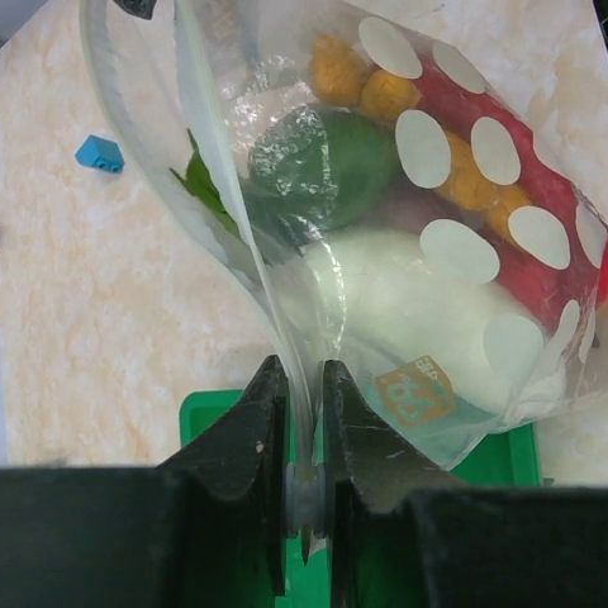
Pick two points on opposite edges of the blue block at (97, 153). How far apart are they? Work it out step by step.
Physical size ≈ 4.3 cm
Edge pixels: (80, 147), (123, 162)
Apparent size = sqrt((123 - 80)^2 + (162 - 147)^2) = 46 px
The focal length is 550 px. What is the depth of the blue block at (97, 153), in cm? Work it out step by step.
Depth = focal length * physical size / apparent size = 550 * 4.3 / 46 = 51.4 cm
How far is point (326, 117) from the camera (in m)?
0.176
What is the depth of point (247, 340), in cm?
45.1
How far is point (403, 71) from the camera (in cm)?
20.4
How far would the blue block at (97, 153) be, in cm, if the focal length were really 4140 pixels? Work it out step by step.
Depth = focal length * physical size / apparent size = 4140 * 4.3 / 46 = 387.0 cm
